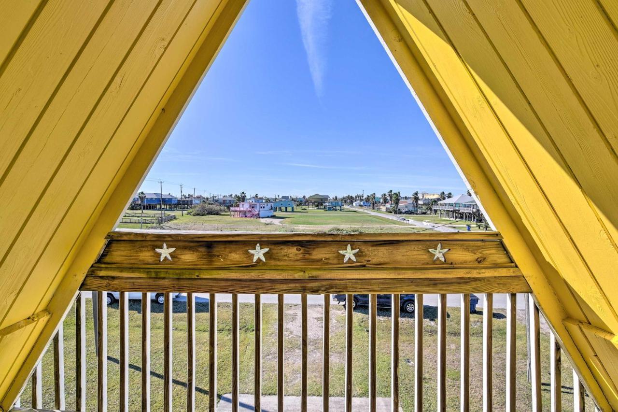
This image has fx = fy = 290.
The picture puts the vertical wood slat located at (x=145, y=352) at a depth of 1.6 m.
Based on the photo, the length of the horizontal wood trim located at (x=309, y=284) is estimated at 2.4 m.
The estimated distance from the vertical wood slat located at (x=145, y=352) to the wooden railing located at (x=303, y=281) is 1.0 m.
